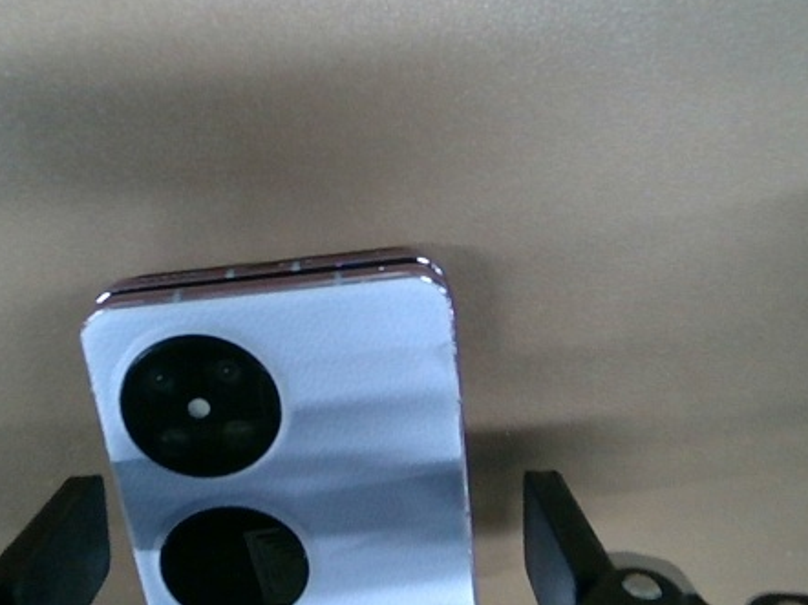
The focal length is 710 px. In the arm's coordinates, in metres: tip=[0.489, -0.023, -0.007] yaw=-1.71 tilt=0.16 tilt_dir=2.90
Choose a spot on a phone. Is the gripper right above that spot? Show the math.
Phone: pixel (286, 456)
Spot straight below the gripper: (316, 487)
Offset right in the image: about -0.005 m
Offset up in the image: about 0.020 m
Image right, in the arm's axes = (cos(yaw), sin(yaw)) = (cos(-1.71), sin(-1.71)) = (-0.139, -0.990)
Image up, in the arm's axes = (-sin(yaw), cos(yaw)) = (0.990, -0.139)
Move = offset right * image right + offset up * image up = -0.005 * (-0.139, -0.990) + 0.020 * (0.990, -0.139) = (0.020, 0.002) m
Goal = tip + move = (0.489, -0.023) + (0.020, 0.002) = (0.509, -0.021) m
Length of the move = sqrt(0.020^2 + 0.002^2) = 0.02010 m
Lined up (within 0.02 m)? 0.02010 >= 0.02, so no
